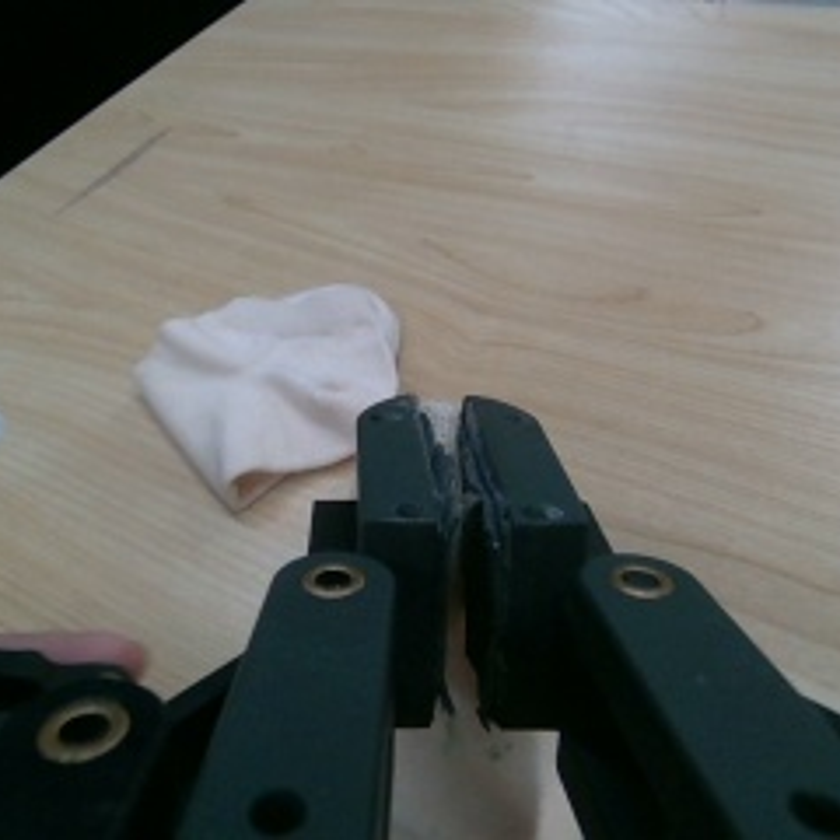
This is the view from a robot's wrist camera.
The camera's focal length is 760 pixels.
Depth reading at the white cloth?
10.6 in
